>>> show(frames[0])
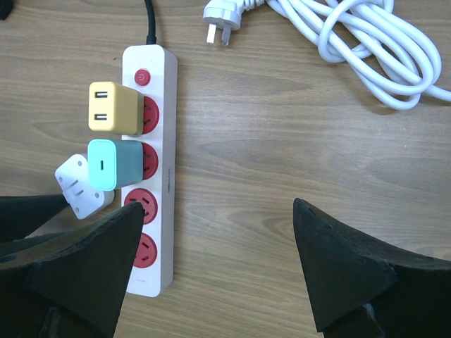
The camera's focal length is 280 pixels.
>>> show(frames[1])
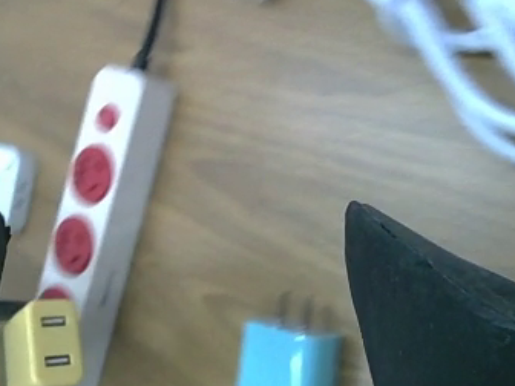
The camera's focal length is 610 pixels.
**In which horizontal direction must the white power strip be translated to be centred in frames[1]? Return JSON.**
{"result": "right"}

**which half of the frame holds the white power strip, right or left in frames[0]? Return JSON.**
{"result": "left"}

